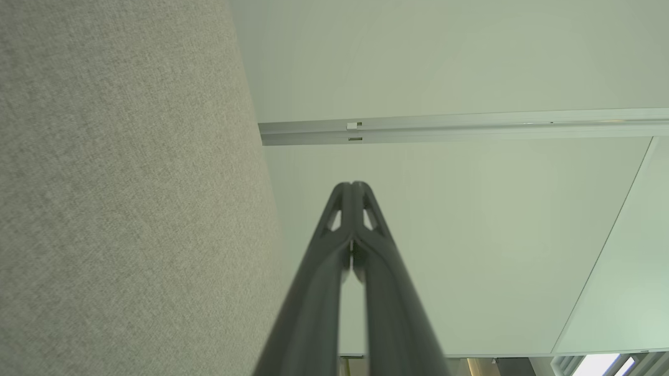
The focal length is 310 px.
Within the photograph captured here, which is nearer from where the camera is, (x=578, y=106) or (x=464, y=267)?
(x=578, y=106)

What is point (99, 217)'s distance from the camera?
0.163 metres

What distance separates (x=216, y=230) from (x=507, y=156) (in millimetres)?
691

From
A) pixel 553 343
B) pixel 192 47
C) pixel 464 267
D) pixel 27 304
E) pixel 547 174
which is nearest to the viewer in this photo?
pixel 27 304

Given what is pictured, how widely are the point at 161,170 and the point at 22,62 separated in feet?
0.314

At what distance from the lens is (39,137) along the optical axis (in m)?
0.132

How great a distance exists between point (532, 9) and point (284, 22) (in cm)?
48.9

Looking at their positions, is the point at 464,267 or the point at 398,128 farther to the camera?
the point at 464,267

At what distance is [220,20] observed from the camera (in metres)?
0.289

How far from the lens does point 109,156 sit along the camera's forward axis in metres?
0.168

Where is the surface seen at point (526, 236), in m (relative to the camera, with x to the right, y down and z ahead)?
(0.537, 0.137, 0.833)

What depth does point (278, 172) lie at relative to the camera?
2.700 feet

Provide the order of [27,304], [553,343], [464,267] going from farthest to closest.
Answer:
[553,343], [464,267], [27,304]

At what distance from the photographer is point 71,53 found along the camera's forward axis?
0.471 feet

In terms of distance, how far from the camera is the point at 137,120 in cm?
18.7

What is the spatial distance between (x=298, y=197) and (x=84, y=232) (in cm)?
70.6

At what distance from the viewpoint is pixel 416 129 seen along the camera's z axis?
70.7 centimetres

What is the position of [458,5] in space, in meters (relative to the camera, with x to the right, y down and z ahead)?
(0.240, -0.354, 0.560)

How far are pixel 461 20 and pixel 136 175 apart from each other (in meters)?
0.627

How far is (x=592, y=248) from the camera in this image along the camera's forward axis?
32.43 inches

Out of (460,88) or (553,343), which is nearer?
(460,88)

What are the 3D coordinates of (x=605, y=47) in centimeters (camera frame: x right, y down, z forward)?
(54.7, -28.3, 56.3)

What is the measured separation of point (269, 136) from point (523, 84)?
0.593 m
